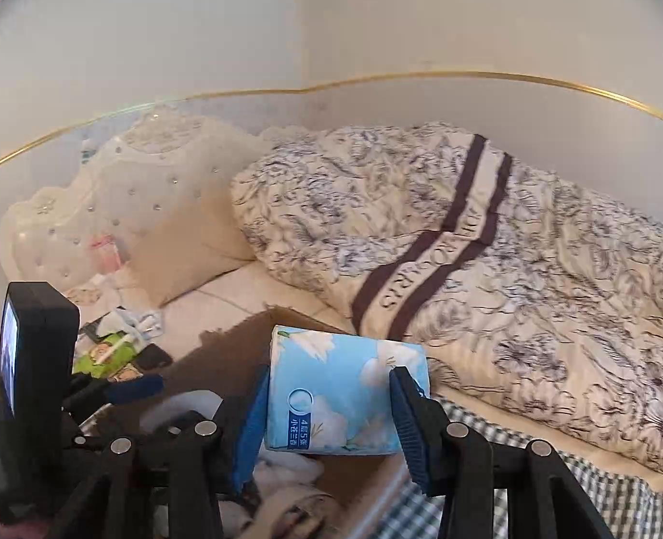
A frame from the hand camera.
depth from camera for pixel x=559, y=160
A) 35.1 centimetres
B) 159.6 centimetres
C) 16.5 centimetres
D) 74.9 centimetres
D
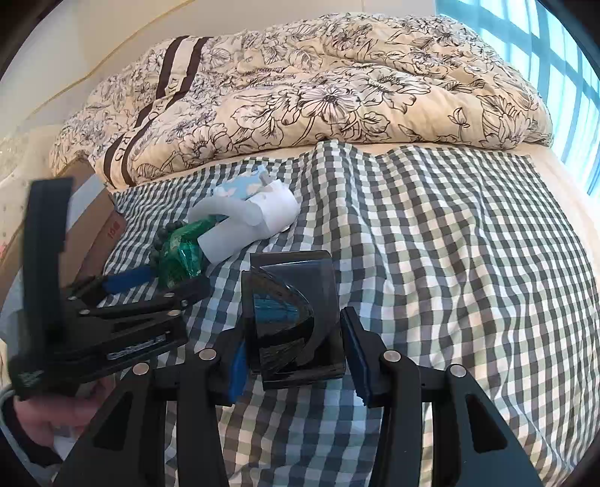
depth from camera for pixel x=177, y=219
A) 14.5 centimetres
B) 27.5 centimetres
B
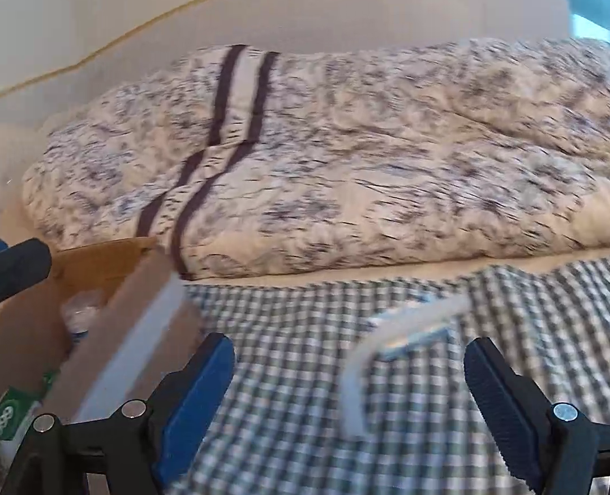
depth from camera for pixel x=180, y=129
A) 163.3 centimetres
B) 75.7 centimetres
B
